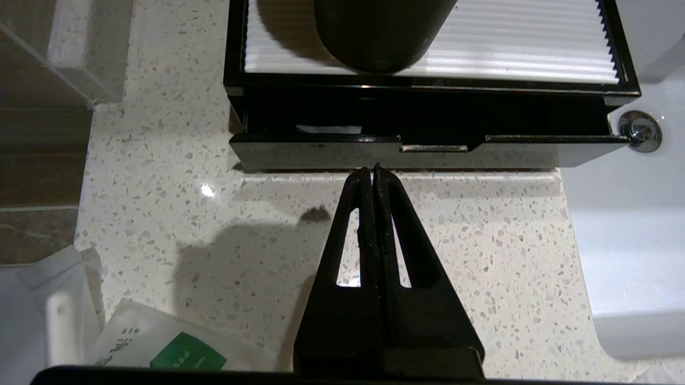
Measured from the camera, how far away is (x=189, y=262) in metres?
0.205

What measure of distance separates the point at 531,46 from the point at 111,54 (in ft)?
0.821

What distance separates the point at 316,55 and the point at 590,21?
0.158 metres

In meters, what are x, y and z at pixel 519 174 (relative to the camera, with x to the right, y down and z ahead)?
(0.123, -0.016, 0.240)

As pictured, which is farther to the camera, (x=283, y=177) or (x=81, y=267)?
(x=283, y=177)

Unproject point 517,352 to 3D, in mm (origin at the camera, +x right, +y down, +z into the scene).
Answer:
(106, 94, 208)

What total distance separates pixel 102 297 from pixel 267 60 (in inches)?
6.36

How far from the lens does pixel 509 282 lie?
0.219 metres

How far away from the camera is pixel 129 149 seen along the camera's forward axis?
0.220 metres

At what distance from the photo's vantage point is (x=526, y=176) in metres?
0.240

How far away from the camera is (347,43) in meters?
0.157

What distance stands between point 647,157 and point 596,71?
0.331m

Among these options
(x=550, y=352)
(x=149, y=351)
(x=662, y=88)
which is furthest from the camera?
(x=662, y=88)

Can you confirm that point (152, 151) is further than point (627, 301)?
No

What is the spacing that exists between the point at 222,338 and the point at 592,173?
430 mm

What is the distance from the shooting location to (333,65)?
6.74 inches

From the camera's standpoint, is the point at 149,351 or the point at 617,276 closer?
the point at 149,351

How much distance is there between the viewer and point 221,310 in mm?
200

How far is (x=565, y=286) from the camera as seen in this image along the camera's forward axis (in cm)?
22.2

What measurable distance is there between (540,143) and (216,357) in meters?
0.205

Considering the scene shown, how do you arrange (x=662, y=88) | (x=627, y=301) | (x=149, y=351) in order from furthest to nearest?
(x=662, y=88) → (x=627, y=301) → (x=149, y=351)

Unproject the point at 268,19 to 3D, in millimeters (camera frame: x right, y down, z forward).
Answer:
(-38, -91, 177)

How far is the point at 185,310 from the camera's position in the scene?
198 millimetres
